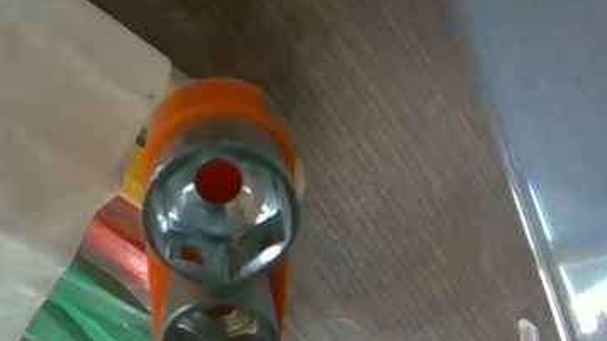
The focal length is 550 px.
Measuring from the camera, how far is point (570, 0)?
131 mm

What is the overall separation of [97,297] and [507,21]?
0.104 metres

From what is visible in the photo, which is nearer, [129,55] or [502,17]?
[129,55]

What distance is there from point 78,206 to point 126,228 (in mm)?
12

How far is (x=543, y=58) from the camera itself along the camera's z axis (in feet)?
0.437

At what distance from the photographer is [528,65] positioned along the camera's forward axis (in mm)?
133

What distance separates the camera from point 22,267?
83mm

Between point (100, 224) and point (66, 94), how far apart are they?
2.5cm

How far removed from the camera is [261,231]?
64 millimetres

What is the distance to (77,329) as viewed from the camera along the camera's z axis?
10.0 centimetres

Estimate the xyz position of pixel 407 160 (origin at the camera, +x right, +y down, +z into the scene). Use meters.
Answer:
(0.024, -0.002, 0.136)

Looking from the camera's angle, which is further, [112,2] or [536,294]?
[536,294]

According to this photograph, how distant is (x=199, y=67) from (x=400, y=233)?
0.063 meters

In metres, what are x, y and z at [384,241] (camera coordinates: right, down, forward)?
(0.019, 0.018, 0.141)

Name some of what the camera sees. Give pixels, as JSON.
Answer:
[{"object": "orange socket holder", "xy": [219, 97]}]

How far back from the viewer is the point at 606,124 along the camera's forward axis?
139 millimetres

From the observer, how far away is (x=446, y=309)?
0.147 metres
